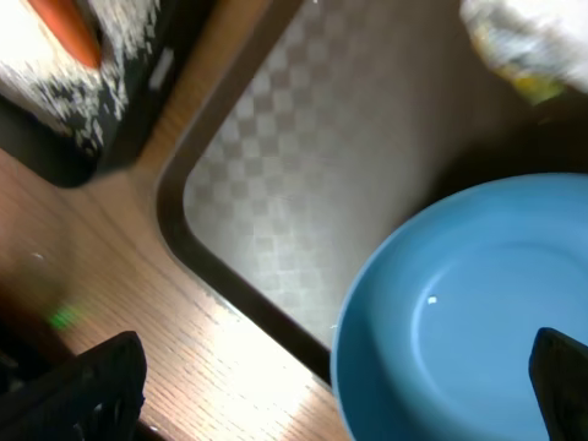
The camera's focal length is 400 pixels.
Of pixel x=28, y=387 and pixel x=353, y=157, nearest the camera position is pixel x=28, y=387.
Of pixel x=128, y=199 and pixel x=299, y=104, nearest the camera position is pixel x=299, y=104.
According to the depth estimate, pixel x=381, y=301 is 233 millimetres from the camera.
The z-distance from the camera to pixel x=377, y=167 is 230 millimetres.
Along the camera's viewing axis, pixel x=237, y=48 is 240 millimetres out.
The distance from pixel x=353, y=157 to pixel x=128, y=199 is 157 millimetres.
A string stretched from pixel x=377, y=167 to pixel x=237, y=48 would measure 110 millimetres.
